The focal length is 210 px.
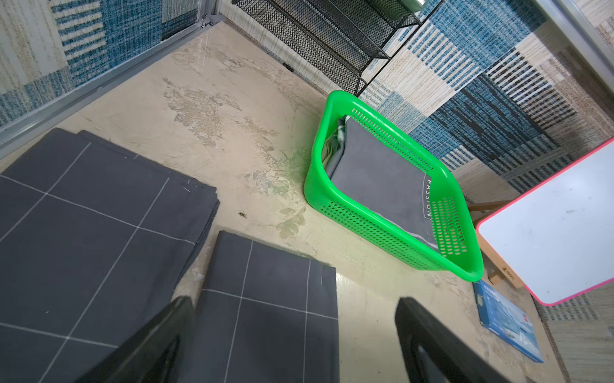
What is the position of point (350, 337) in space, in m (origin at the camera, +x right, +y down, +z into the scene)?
(0.075, 0.204, 0.307)

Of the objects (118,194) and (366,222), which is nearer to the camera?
(118,194)

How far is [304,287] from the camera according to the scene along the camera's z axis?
0.295 m

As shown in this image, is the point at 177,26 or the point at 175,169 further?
the point at 177,26

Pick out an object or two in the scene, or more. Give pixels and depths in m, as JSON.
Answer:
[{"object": "grey folded pillowcase", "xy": [378, 172], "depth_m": 0.422}, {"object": "green basket", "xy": [318, 159], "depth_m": 0.307}, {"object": "dark folded pillowcase", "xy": [265, 299], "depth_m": 0.267}]

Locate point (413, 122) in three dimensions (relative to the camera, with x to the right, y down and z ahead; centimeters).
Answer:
(33.6, -17.4, 62.2)

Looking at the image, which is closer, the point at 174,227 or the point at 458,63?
the point at 174,227

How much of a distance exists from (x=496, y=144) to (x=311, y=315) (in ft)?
2.282

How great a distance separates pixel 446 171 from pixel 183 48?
0.611 m

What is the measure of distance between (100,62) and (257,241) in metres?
0.368

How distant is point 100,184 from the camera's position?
0.780 feet

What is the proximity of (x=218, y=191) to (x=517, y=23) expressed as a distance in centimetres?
65.8

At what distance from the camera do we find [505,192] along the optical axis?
0.716m

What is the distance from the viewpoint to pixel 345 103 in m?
0.434

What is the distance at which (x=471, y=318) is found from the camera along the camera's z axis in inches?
17.51

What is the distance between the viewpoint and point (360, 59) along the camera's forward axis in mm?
539

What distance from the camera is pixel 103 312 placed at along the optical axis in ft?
0.620

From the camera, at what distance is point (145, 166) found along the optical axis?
0.904 ft
